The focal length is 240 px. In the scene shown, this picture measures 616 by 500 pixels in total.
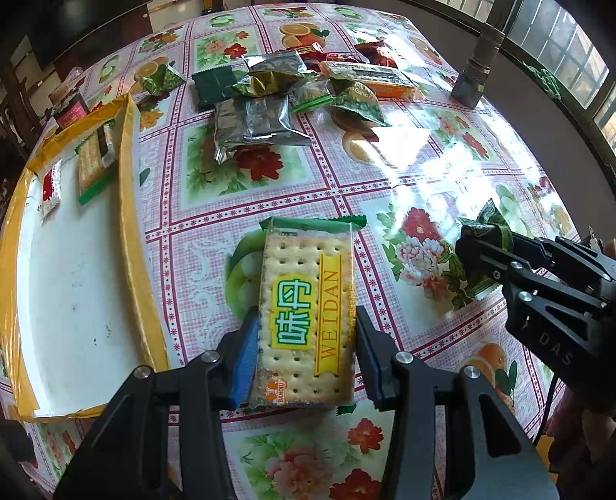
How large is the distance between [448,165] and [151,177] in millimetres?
262

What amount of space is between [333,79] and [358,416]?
26.4cm

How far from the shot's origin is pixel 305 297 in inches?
4.24

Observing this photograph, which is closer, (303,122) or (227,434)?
(227,434)

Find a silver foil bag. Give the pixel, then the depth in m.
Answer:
[256, 123], 0.144 m

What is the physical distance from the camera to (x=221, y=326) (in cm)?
12.1

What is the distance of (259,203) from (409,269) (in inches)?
4.19

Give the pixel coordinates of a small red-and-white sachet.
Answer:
(50, 186)

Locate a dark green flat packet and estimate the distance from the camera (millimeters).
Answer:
[214,86], 193 millimeters

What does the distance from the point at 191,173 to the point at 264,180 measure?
2.35 inches

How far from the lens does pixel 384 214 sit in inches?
6.13

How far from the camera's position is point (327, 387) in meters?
0.09

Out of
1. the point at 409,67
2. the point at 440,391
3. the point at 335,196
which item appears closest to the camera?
the point at 440,391

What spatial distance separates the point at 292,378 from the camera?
9.4cm

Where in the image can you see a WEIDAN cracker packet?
(308, 315)

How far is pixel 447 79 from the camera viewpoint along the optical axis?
0.27 metres

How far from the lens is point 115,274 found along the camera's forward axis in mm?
124

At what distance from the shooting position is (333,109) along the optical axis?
196 millimetres

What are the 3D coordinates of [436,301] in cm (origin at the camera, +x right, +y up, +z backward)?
(8.4, -3.1, -13.4)

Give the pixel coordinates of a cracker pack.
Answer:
(94,157)

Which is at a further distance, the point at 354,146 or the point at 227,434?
the point at 354,146

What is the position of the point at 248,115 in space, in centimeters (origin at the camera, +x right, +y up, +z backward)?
(-4.2, 10.1, -14.9)
